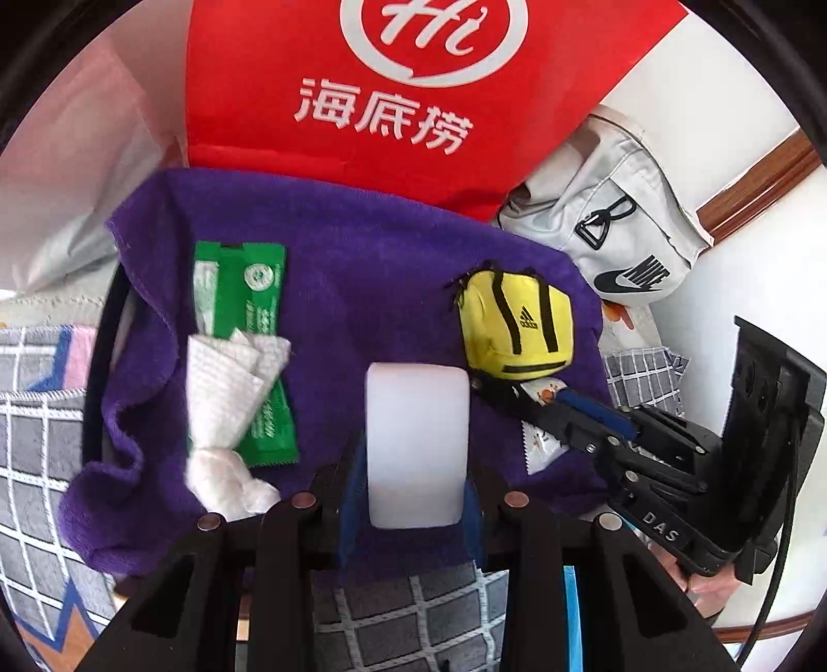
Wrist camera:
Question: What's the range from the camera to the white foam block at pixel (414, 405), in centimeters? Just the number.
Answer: 9.4

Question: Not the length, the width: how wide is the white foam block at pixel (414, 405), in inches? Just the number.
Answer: 1.2

